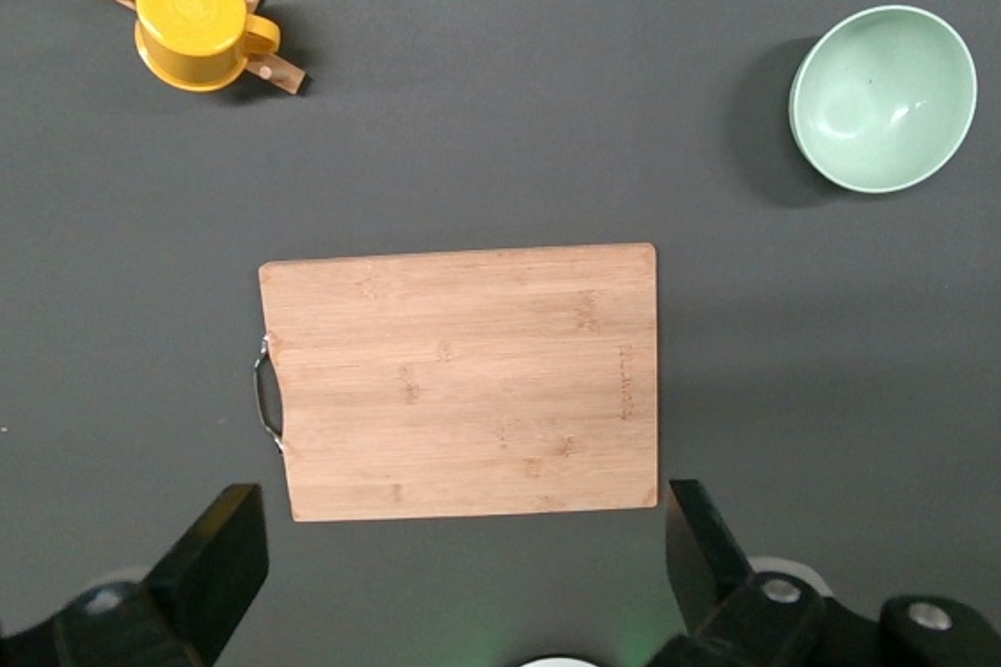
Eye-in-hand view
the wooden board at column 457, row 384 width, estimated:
33 centimeters
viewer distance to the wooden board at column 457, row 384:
59 centimeters
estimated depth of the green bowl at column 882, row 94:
54 centimeters
